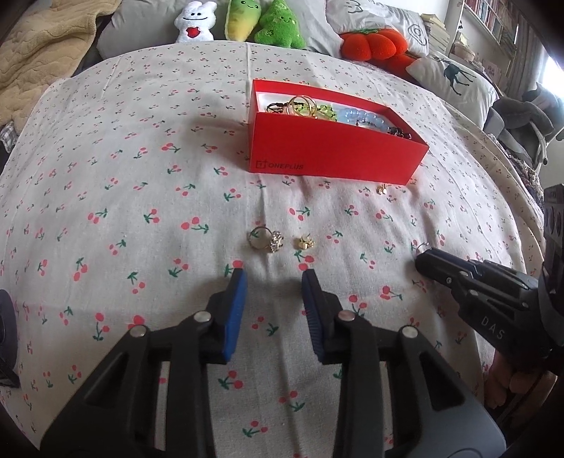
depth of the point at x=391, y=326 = 11.0 centimetres.
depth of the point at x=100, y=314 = 8.9 centimetres.
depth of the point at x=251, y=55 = 34.9 centimetres.
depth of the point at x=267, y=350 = 9.6 centimetres.
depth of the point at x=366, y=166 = 18.5 centimetres.
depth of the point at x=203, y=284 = 11.6 centimetres.
